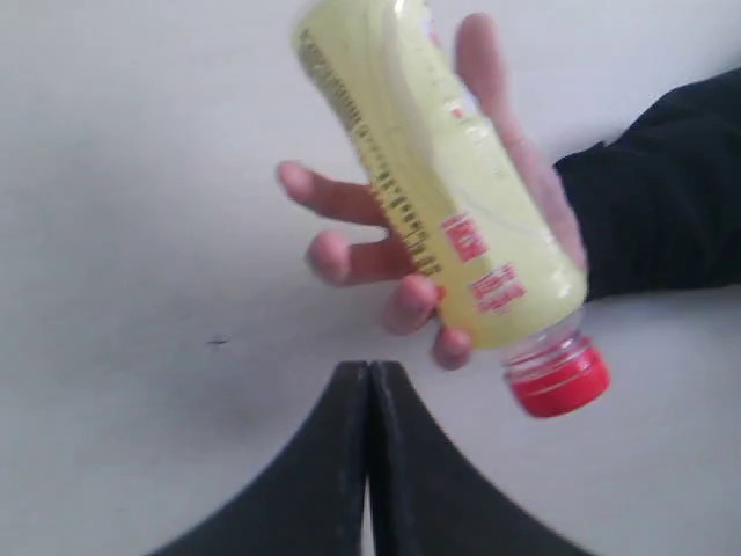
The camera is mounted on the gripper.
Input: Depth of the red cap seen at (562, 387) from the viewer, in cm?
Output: About 17.8cm
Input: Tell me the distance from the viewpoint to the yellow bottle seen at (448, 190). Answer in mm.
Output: About 168mm
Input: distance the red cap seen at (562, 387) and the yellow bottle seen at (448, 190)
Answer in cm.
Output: About 7.1cm
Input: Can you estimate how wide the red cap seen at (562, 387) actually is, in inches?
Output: About 0.6in
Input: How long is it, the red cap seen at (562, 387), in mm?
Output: About 29mm
